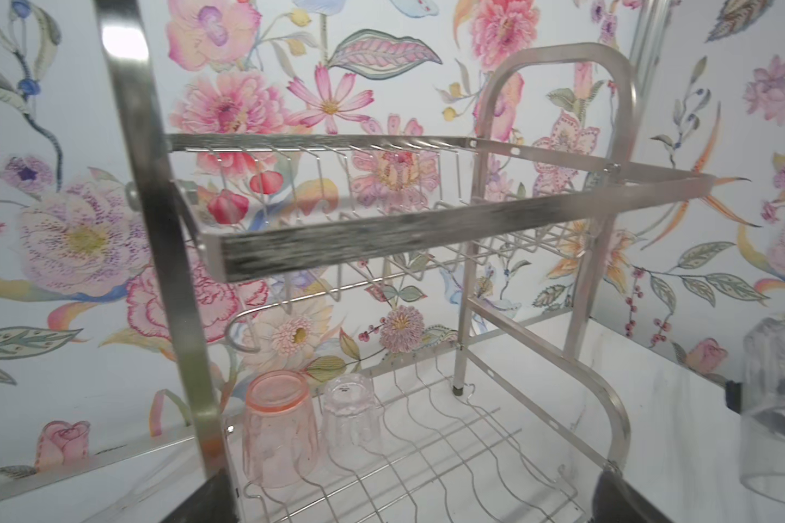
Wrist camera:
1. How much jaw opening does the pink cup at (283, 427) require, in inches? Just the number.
2.6
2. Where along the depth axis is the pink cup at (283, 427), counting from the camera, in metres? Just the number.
0.331
